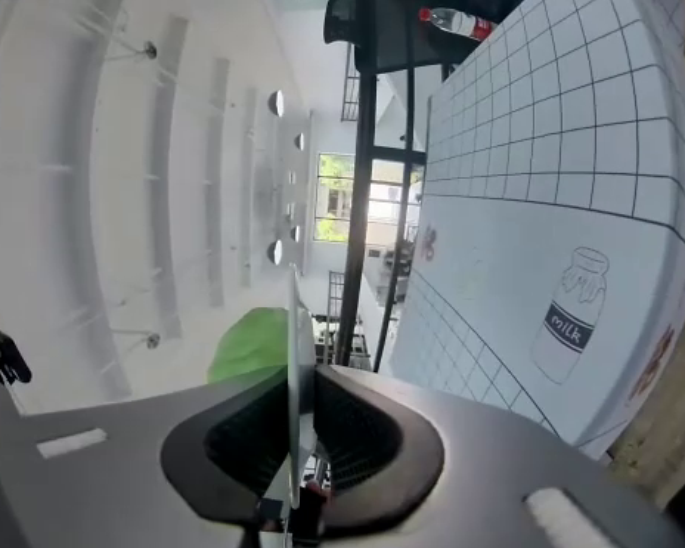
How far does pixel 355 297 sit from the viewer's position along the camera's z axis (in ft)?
3.527

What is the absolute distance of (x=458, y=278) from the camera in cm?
60.9

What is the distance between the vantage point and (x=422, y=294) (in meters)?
0.821

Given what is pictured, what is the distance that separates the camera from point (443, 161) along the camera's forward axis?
0.692 metres

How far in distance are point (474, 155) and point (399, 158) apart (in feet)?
1.497

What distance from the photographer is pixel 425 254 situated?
0.824m

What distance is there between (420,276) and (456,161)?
1.420 feet

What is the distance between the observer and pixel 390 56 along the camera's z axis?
1.993 feet

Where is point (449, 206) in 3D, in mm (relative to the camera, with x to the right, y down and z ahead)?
(342, -207, 663)

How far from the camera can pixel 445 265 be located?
681mm

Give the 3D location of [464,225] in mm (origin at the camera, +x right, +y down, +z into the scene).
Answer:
(343, -129, 588)

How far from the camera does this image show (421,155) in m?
0.914

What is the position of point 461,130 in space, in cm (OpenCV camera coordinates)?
(37.4, -42.0, 57.0)

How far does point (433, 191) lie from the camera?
2.557 feet
